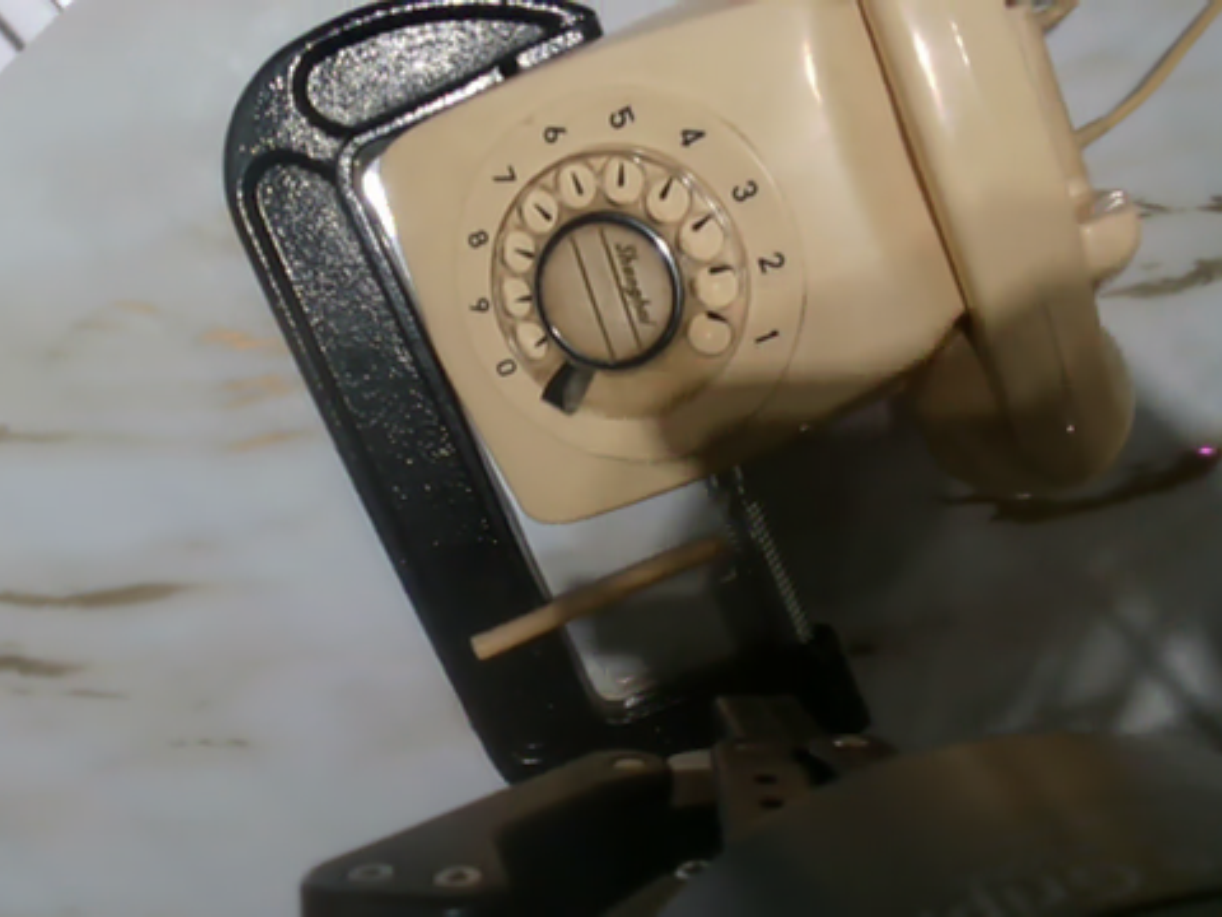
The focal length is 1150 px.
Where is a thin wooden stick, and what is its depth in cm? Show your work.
Location: (596, 604)
Edge pixels: (475, 648), (724, 539)
Size in pixels = √((724 - 475)² + (648 - 539)²) = 272 px
Actual size ≈ 10.0 cm
Distance from the camera = focal length × actual size / size in pixels = 1150 × 10.0 / 272 = 42.3 cm
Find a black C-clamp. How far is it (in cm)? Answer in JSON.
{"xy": [367, 436], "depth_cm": 40.7}
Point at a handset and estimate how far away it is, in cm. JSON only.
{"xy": [1006, 230], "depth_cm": 31.0}
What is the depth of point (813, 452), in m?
0.427
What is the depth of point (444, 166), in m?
0.353
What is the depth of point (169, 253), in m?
0.404
